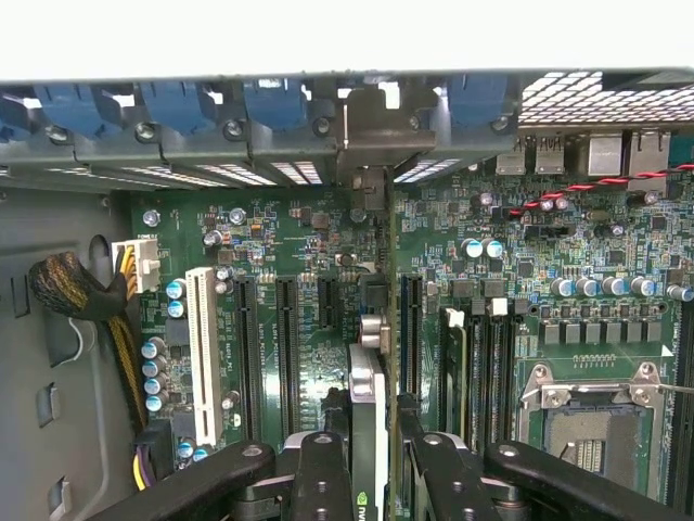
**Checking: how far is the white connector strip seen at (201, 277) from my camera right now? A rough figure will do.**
20 cm

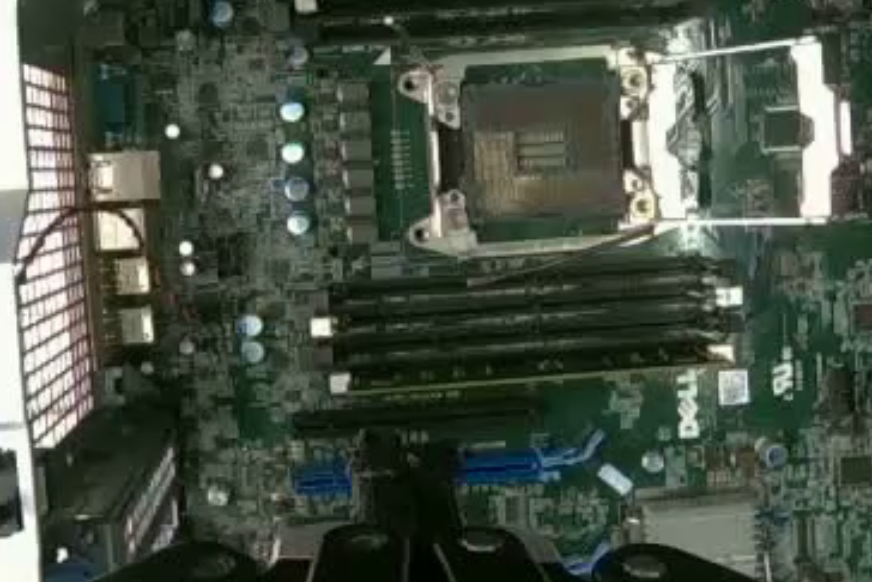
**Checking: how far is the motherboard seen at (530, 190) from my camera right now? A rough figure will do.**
35 cm

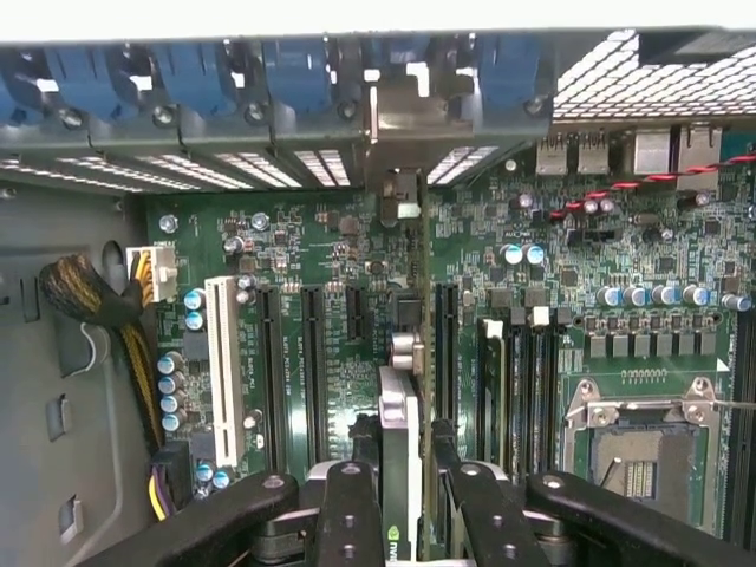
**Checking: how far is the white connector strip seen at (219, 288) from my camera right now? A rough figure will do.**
20 cm

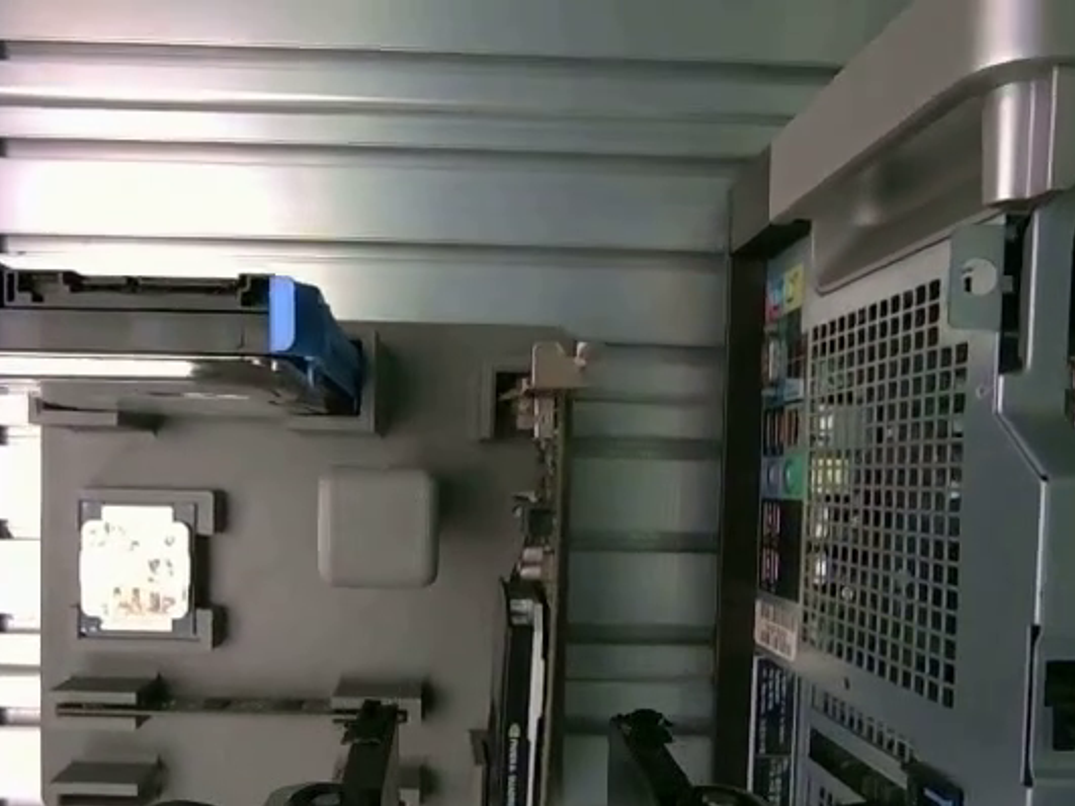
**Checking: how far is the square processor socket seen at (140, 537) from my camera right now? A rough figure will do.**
31 cm

